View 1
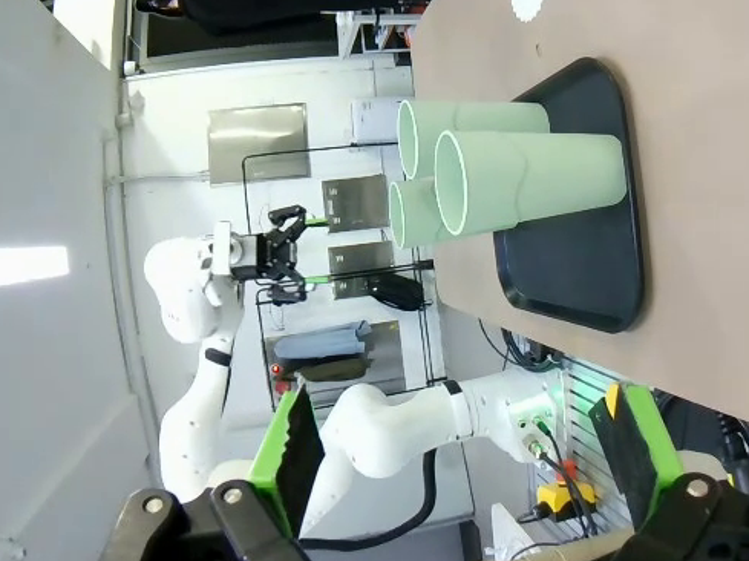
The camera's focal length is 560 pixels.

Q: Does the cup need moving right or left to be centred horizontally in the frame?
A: Left.
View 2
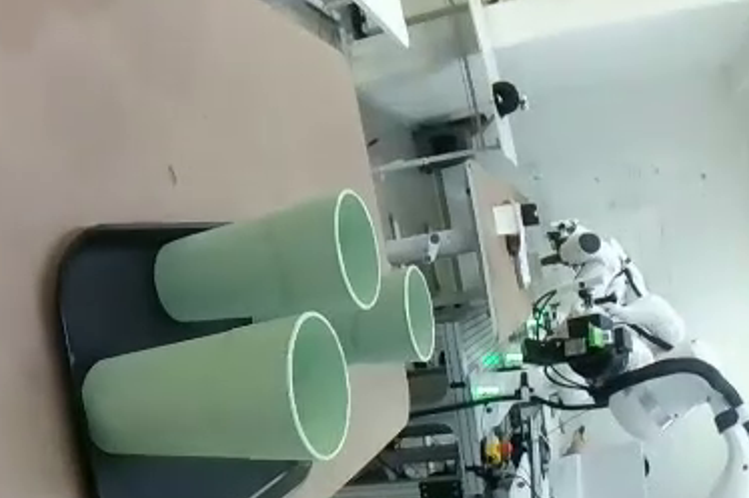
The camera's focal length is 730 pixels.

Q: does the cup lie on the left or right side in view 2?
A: Left.
